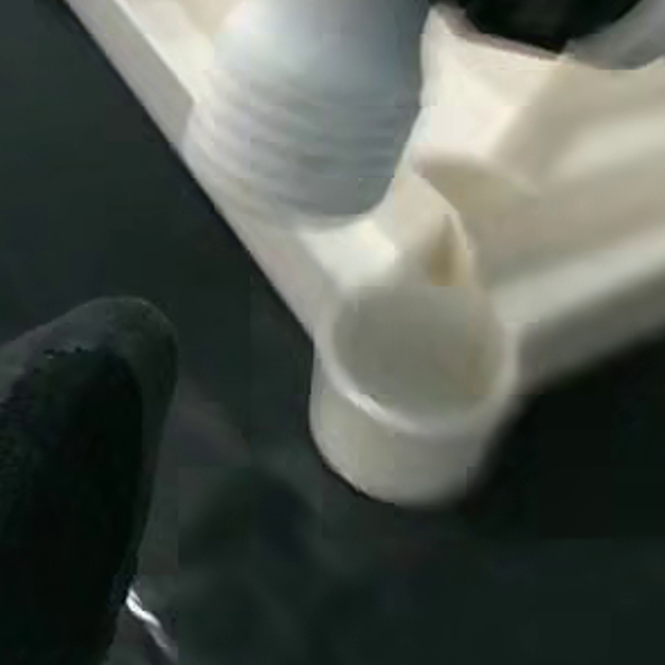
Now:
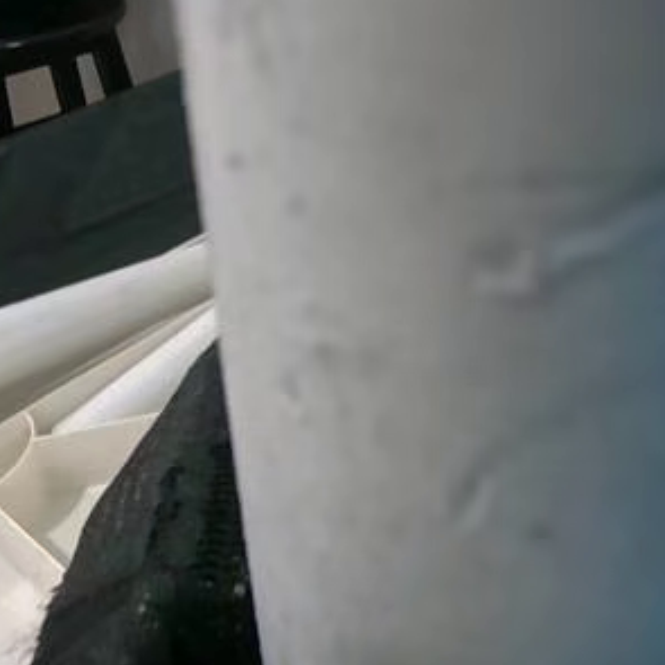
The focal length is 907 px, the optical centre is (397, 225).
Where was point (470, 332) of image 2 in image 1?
out of view
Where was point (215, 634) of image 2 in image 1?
out of view
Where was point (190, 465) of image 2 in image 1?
on the gripper
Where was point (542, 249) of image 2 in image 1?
out of view
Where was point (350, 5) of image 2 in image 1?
out of view
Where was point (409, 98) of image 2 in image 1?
out of view
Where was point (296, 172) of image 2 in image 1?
out of view
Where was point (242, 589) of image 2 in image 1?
out of view
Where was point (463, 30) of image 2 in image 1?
out of view
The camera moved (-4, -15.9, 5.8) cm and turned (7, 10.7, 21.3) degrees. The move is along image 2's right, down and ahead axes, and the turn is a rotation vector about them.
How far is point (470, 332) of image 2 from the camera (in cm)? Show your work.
In image 1: out of view, so can't triangulate
Depth by eye ≈ 5.4 cm
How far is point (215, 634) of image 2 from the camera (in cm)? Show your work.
In image 1: out of view, so can't triangulate
Depth by eye ≈ 6.2 cm
